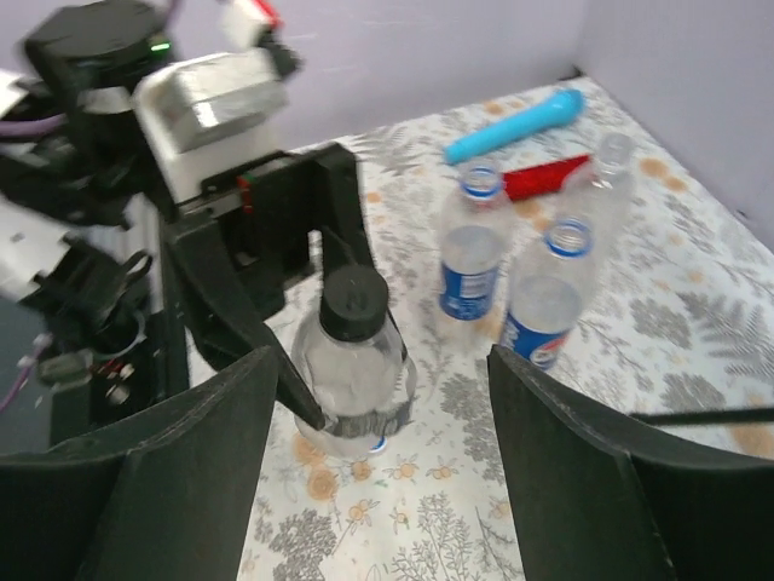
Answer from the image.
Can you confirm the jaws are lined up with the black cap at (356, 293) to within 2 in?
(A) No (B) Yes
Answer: B
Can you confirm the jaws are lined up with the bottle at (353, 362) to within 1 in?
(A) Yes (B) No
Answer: B
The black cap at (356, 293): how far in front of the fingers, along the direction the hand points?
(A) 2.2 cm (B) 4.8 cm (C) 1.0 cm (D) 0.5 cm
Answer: B
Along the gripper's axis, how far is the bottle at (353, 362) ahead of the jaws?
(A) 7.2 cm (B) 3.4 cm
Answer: B
